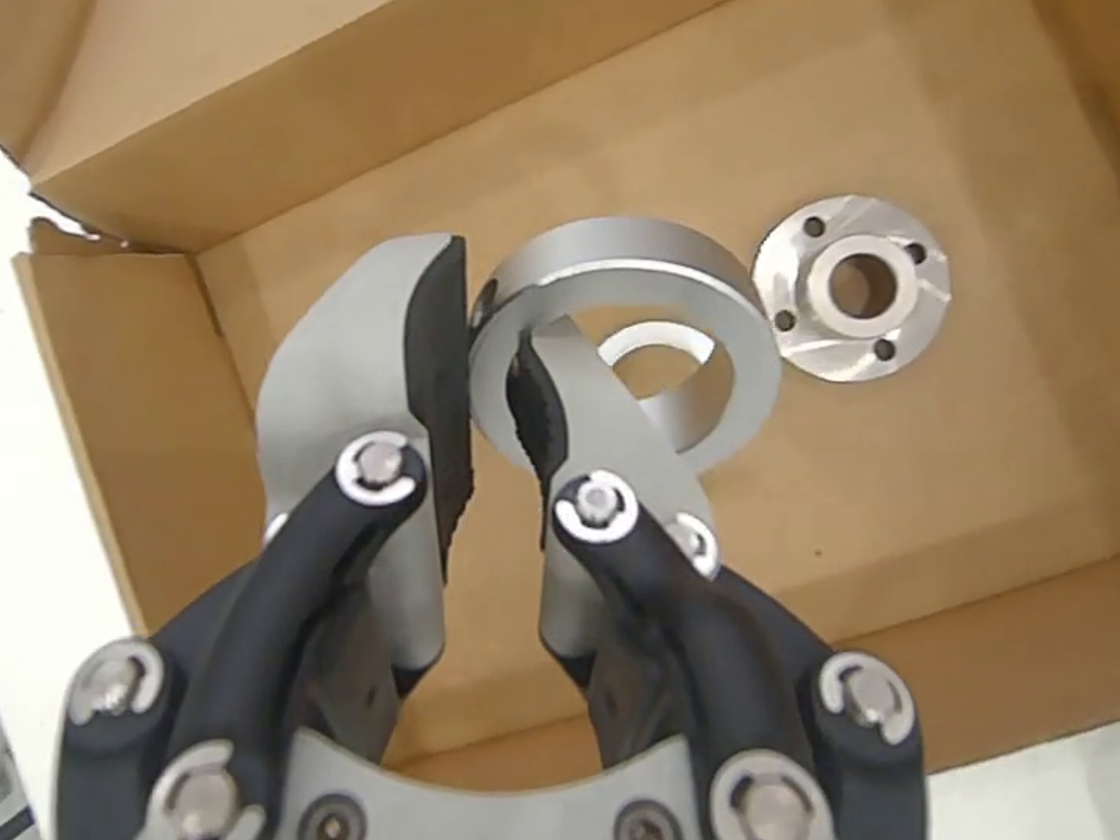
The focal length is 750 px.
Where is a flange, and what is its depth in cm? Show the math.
Pixel: (789, 291)
Edges: (823, 199), (889, 375)
Apparent size = sqrt((889 - 823)**2 + (375 - 199)**2) = 188 px
True size ~ 5.6 cm
Depth = focal length * true size / apparent size = 750 * 5.6 / 188 = 22.3 cm
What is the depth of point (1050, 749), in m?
0.21
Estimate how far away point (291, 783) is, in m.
0.06
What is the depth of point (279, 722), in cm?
6.3
